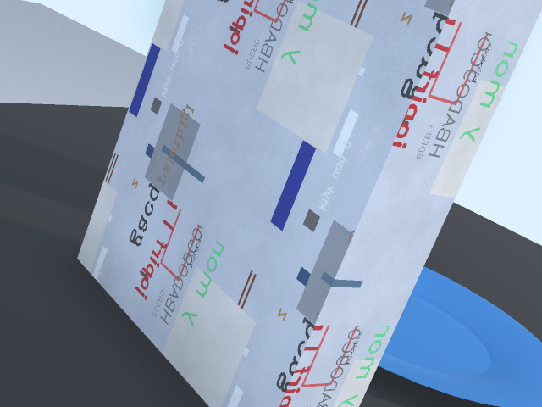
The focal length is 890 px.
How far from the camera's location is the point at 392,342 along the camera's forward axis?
56.0 centimetres

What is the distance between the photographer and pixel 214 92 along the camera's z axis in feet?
1.410

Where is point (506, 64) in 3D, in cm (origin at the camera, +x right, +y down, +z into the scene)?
(9.7, -5.7, 36.4)

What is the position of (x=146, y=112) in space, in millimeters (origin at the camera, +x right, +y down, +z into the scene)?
(-66, -48, 471)

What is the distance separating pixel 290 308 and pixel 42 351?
117 mm

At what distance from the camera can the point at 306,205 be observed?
14.79 inches

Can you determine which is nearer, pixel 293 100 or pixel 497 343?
pixel 293 100

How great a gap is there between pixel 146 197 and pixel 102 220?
4.3cm

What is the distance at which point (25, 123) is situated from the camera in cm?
72.0

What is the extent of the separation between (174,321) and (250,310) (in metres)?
0.056

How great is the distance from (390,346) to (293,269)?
0.197m

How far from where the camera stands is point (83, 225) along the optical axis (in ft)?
1.845

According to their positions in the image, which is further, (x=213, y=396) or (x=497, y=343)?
(x=497, y=343)

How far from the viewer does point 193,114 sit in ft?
1.446

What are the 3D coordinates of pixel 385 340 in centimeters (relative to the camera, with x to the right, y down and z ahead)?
(5.2, 6.2, 40.2)

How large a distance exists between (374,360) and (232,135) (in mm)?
123

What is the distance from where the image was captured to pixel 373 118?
35.3cm

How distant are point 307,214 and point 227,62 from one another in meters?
0.095

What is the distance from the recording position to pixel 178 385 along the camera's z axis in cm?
41.9

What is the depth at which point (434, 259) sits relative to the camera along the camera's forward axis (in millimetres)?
801
